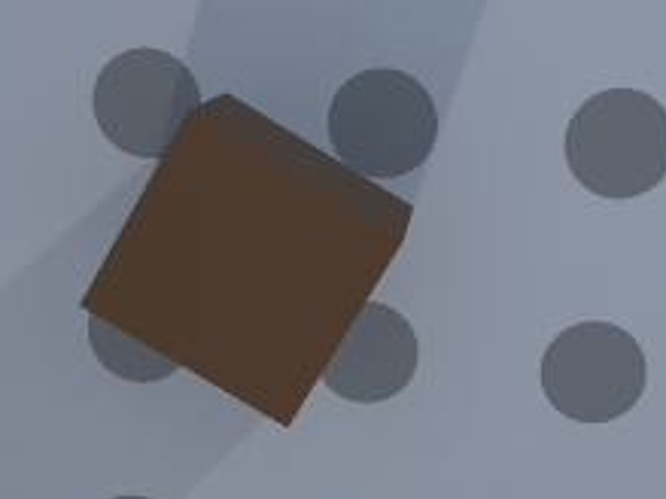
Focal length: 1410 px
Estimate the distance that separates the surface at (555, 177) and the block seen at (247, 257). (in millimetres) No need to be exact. roughly 68 mm
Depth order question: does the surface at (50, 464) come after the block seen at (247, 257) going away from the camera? yes
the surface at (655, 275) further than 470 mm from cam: no
